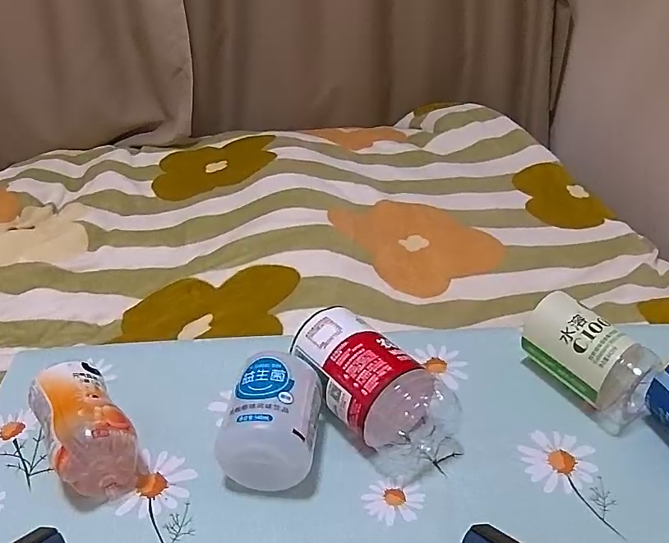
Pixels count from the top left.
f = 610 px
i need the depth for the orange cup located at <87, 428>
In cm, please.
33.7
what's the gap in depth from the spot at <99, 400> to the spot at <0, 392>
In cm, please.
7.3
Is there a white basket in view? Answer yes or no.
No.
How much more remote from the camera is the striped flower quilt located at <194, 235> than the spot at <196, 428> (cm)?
61.1
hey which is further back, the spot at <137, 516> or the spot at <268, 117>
spot at <268, 117>
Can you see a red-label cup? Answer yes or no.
Yes.
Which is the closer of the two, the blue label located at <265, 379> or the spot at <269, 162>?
blue label located at <265, 379>
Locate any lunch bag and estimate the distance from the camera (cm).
No lunch bag in this image.
